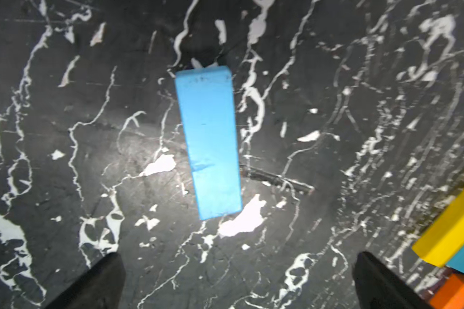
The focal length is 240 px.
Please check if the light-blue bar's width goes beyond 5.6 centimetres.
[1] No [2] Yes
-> [1]
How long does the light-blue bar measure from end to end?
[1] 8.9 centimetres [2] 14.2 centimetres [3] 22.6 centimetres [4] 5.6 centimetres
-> [1]
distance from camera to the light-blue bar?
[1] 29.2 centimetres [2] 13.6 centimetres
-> [2]
